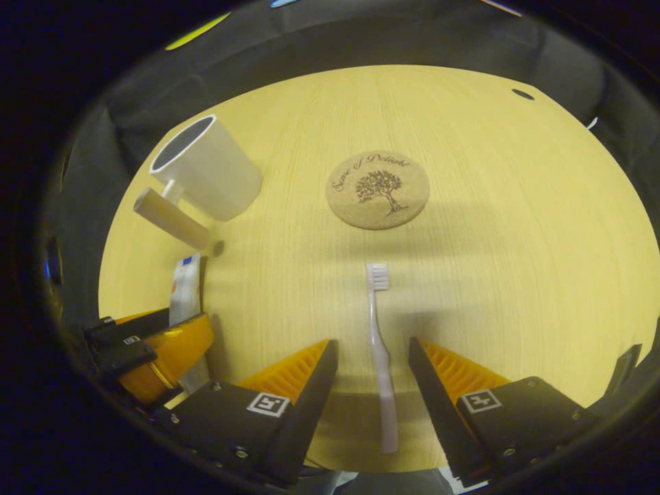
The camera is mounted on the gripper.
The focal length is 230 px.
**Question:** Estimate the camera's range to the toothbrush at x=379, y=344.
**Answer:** Approx. 5.2 inches.

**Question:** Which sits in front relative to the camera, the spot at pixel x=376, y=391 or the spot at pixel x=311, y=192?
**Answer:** The spot at pixel x=376, y=391.

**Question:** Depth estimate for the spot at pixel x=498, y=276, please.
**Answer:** Approx. 5.2 inches.

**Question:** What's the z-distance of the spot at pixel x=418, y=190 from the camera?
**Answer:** Approx. 6.9 inches.

